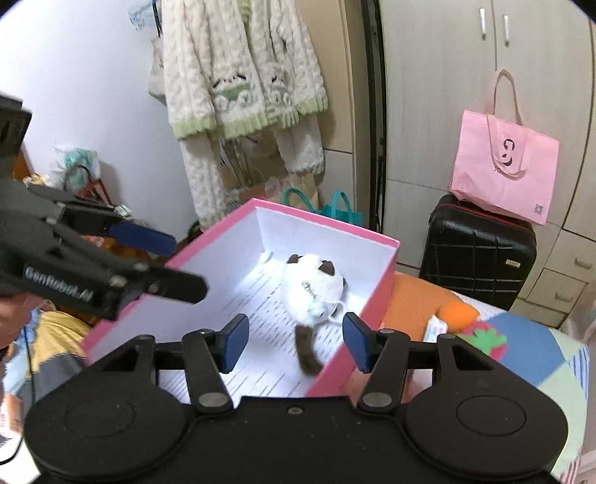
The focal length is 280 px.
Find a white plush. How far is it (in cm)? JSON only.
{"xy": [311, 293], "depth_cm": 30.0}
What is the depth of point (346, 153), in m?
1.09
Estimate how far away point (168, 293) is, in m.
0.14
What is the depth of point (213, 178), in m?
0.86
